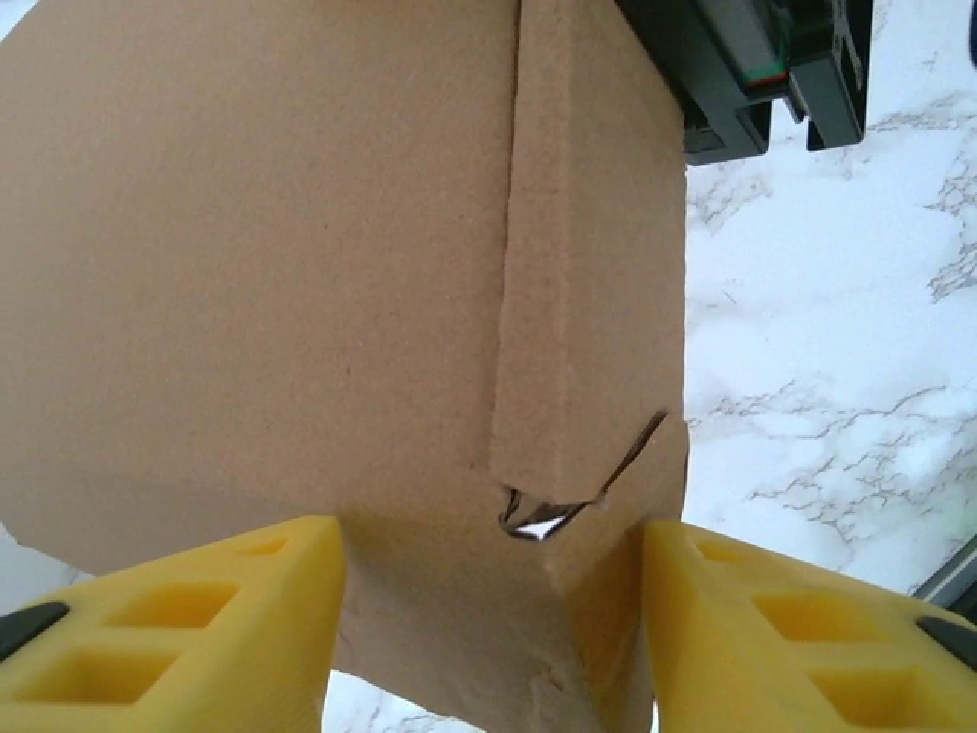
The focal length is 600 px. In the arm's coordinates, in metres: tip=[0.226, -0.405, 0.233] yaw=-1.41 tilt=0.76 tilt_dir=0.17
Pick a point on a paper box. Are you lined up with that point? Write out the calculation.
Paper box: at (306, 260)
Going straight down, the gripper lands at: (492, 550)
Error right in the image ≈ -0.033 m
Error up in the image ≈ 0.048 m
Image right, in the arm's axes = (cos(yaw), sin(yaw)) = (cos(-1.41), sin(-1.41)) = (0.160, -0.987)
Image up, in the arm's axes = (-sin(yaw), cos(yaw)) = (0.987, 0.160)
Move = error right × image right + error up × image up = -0.033 × (0.160, -0.987) + 0.048 × (0.987, 0.160) = (0.042, 0.040) m
New position = tip + move = (0.226, -0.405) + (0.042, 0.040) = (0.268, -0.365) m
Distance to move = √(0.042² + 0.040²) = 0.058 m
Lined up (within 0.02 m)? 0.058 ≥ 0.02, so no
